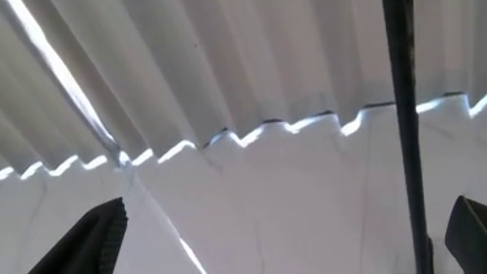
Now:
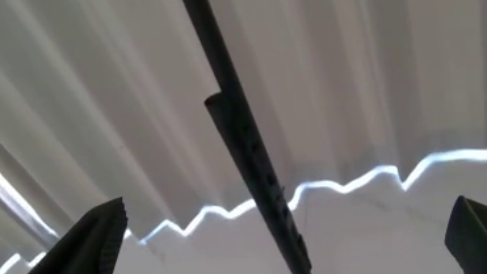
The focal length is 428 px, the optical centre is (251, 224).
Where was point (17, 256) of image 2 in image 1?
[75, 157]
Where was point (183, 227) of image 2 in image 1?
[241, 139]
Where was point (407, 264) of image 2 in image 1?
[472, 186]
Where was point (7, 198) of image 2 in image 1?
[72, 95]
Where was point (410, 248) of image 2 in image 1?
[476, 172]
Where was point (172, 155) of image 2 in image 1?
[242, 64]
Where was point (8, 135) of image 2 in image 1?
[83, 27]
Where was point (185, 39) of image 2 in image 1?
out of view
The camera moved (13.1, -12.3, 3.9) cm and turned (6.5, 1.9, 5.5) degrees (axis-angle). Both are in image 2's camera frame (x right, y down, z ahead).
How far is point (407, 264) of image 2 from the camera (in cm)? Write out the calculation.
In image 1: (472, 186)
Lens distortion: small
Without the rotation = (472, 186) rotated by (-6.5, -1.9, -5.5) degrees = (451, 215)
Parallax in y = 215 - 264 = -49 px
Pixels from centre = 215 - 224 = -9 px
Depth = (focal length · move down - pixels from centre · move ahead) / parallax = (428 · (-12.3) - (-9) · 3.9) / (-49) = (-5264.4 - (-35.1)) / (-49) = -5229.3 / (-49) = 106.7 cm
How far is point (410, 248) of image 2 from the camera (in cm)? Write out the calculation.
In image 1: (476, 172)
Lens distortion: small
Without the rotation = (476, 172) rotated by (-6.5, -1.9, -5.5) degrees = (453, 201)
Parallax in y = 201 - 248 = -47 px
Pixels from centre = 201 - 224 = -23 px
Depth = (focal length · move down - pixels from centre · move ahead) / parallax = (428 · (-12.3) - (-23) · 3.9) / (-47) = (-5264.4 - (-89.7)) / (-47) = -5174.7 / (-47) = 110.1 cm
